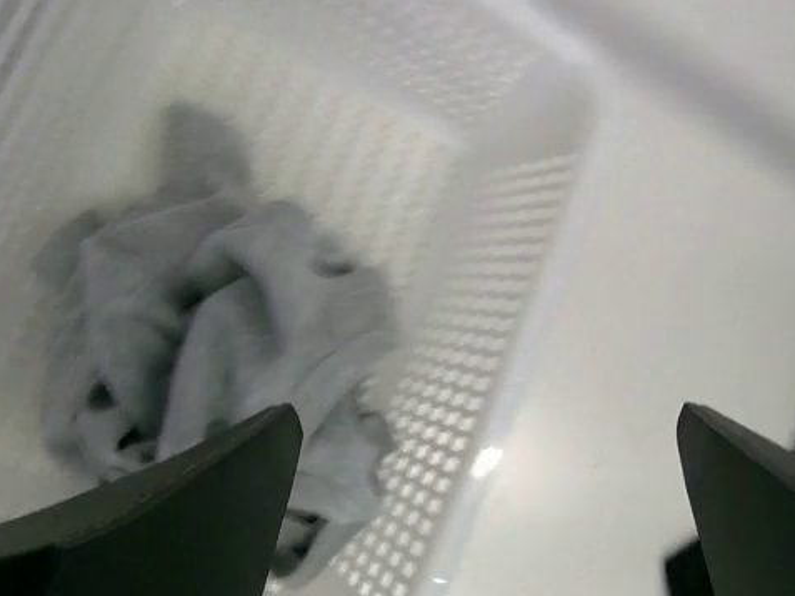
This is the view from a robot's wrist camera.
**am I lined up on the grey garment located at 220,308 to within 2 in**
No

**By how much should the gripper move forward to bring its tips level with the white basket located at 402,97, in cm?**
27.8 cm

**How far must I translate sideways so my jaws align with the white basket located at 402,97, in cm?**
Left 5.4 cm

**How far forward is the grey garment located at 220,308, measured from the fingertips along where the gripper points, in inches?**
3.9 in

